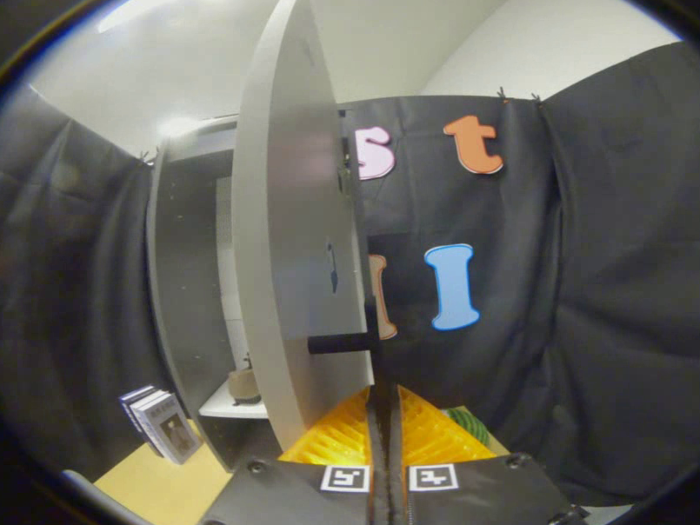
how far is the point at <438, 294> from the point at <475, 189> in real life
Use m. 0.431
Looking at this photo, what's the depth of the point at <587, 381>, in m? 0.630
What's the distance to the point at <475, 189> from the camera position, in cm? 87.4
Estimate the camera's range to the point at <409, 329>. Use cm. 88.7
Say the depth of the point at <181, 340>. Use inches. 18.5
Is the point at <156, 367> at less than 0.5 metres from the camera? no
